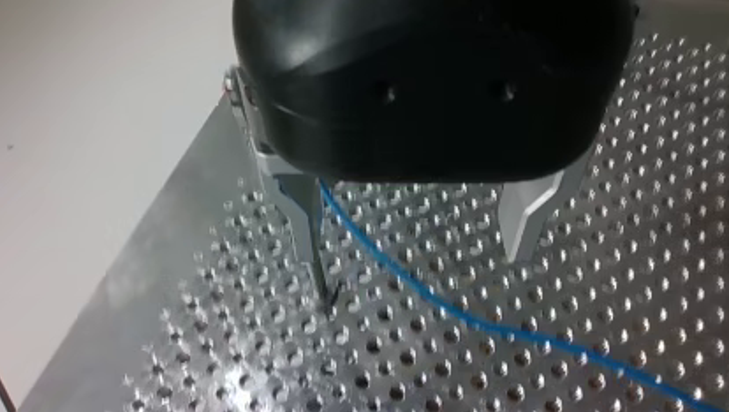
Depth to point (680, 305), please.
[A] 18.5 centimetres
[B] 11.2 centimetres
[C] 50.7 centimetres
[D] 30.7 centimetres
D
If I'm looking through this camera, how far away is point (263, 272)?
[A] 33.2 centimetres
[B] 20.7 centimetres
A
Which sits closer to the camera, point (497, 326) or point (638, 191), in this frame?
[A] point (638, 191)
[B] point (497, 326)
B
